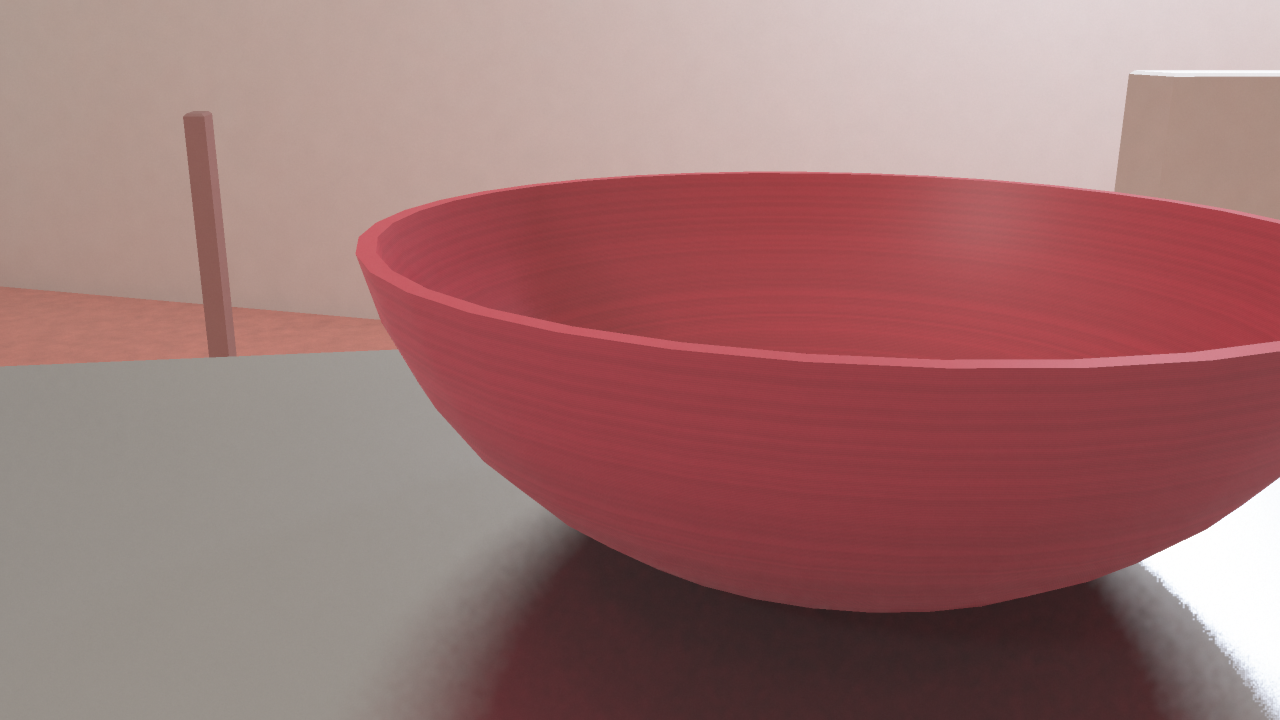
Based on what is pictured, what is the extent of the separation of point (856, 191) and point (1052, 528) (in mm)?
146

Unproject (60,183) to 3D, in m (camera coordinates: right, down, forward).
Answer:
(-1.910, -0.582, 3.673)

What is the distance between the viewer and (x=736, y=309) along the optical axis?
25.5 centimetres

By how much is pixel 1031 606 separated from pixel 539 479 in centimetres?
7.9

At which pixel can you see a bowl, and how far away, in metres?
[843, 432], 0.116 metres

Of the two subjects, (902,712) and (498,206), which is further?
(498,206)

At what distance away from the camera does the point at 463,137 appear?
126.16 inches

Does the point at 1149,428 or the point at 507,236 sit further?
the point at 507,236

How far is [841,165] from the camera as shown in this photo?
2910mm

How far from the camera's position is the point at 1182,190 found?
130.6 centimetres

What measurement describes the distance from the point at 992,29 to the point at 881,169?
425 mm

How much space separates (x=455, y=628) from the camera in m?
0.16

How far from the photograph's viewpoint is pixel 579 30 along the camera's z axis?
3020mm

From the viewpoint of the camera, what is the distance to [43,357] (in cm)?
303.8

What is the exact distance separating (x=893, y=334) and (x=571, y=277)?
0.07 meters

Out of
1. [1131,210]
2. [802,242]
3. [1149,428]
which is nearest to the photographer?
[1149,428]

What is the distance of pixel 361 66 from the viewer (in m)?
3.24

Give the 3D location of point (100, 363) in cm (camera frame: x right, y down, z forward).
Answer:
(-14.0, 0.1, 28.9)
